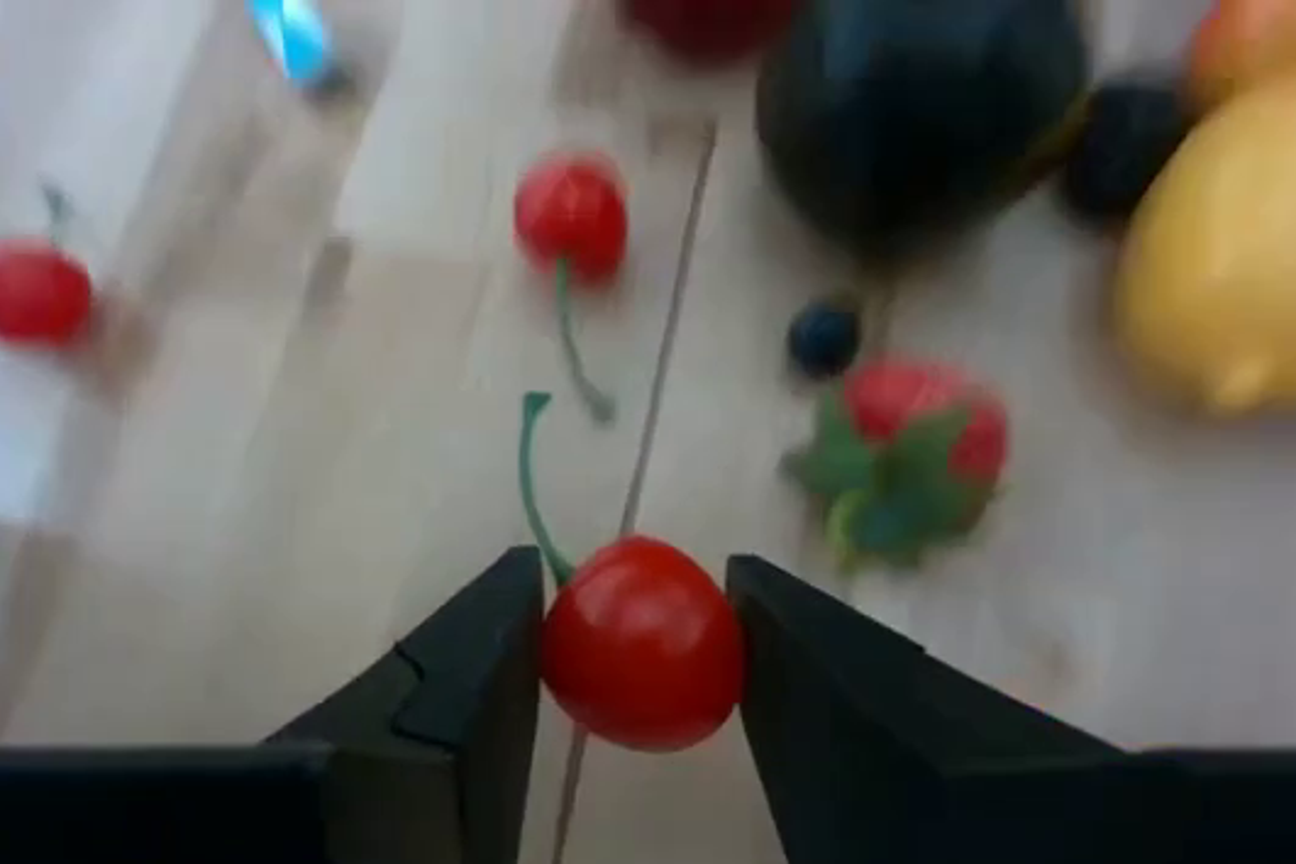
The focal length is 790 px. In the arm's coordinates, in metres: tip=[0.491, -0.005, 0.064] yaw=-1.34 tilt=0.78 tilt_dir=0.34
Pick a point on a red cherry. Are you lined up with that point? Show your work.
Red cherry: at (635, 648)
Spot straight below the gripper: (636, 584)
Gap right in the picture ≈ 0.000 m
Gap up in the picture ≈ -0.012 m
Picture right, in the arm's axes = (cos(yaw), sin(yaw)) = (cos(-1.34), sin(-1.34)) = (0.229, -0.973)
Picture up, in the arm's axes = (-sin(yaw), cos(yaw)) = (0.973, 0.229)
Move = gap right × picture right + gap up × picture up = 0.000 × (0.229, -0.973) + (-0.012) × (0.973, 0.229) = (-0.012, -0.003) m
Goal = tip + move = (0.491, -0.005) + (-0.012, -0.003) = (0.479, -0.008) m
Distance to move = √((-0.012)² + (-0.003)²) = 0.012 m
Lined up (within 0.02 m)? 0.012 < 0.02, so yes
